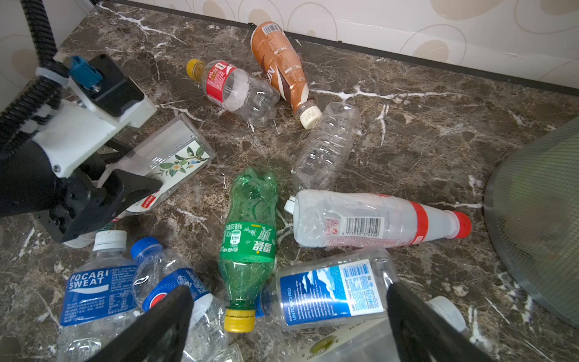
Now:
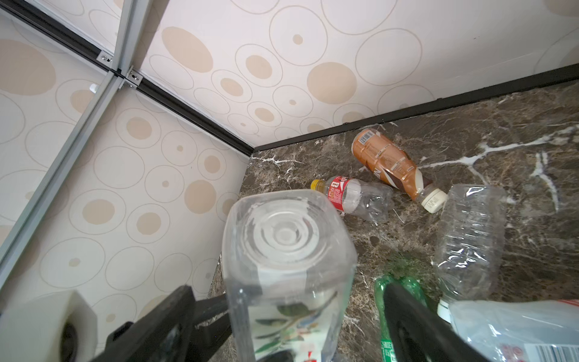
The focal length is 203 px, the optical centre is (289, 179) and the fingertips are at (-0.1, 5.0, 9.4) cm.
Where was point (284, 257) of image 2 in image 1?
out of view
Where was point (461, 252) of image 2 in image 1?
[318, 156]
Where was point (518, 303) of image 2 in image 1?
[345, 193]
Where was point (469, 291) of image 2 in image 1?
[314, 188]
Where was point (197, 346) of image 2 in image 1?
out of view
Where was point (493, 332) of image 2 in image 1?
[324, 210]
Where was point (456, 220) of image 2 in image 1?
[324, 129]
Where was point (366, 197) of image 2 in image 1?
[252, 91]
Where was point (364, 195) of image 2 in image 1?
[250, 88]
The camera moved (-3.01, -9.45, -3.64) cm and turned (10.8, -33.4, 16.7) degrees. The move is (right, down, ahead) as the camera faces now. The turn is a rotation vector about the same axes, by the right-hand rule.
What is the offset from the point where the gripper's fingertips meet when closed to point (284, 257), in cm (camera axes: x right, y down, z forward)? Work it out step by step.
Same point in image 1: out of view, so can't triangulate
Depth by eye ≈ 8.7 cm
Right of the camera ≈ -0.2 cm
Down from the camera ≈ 3.1 cm
Offset = (right, down, depth) − fingertips = (-0.2, 3.1, 8.7) − (-0.1, 5.0, 9.4) = (-0.1, -1.9, -0.7) cm
Between the fingers? no
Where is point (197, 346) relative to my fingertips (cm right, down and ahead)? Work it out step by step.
Same point in image 1: out of view, so can't triangulate
Depth by eye ≈ 15.9 cm
Right of the camera ≈ -7.2 cm
Down from the camera ≈ 12.3 cm
Offset = (right, down, depth) − fingertips = (-7.2, 12.3, 15.9) − (-0.1, 5.0, 9.4) = (-7.1, 7.3, 6.5) cm
Between the fingers? no
